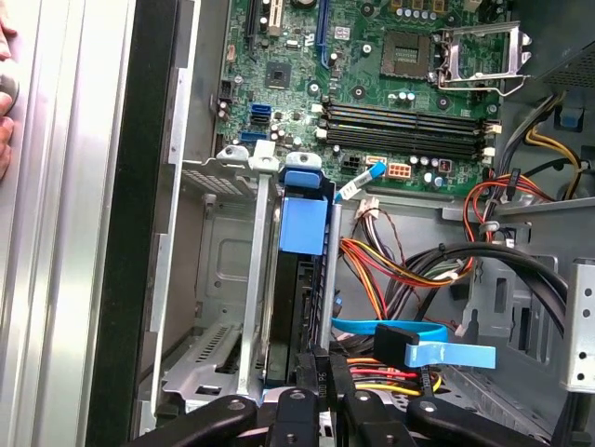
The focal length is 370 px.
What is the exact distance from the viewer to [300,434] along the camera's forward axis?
0.290 ft

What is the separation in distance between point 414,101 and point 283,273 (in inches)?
8.71

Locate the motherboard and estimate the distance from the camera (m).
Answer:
(391, 84), 0.320 m

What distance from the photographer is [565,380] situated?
0.567 feet

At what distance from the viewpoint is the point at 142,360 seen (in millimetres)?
162

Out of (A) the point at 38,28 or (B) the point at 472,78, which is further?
(A) the point at 38,28

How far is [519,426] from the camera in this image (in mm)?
208

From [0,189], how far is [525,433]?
0.444 m

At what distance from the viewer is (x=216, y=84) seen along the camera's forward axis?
1.003 feet

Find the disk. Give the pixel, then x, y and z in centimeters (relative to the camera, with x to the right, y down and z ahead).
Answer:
(303, 280), at (0.3, 2.6, 18.0)

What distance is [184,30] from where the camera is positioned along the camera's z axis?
0.544 feet

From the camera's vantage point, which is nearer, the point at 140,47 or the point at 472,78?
the point at 140,47

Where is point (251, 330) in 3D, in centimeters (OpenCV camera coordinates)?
(-2.2, 4.9, 17.8)

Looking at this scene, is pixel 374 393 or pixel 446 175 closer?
pixel 374 393

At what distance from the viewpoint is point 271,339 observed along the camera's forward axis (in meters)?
0.179

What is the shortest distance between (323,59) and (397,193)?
0.130 meters

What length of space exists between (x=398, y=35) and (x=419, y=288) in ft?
0.731

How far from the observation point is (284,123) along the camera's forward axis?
1.041 ft

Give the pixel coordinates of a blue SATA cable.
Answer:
(409, 340)

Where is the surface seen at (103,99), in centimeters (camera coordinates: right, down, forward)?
(-17.8, -11.9, 33.4)
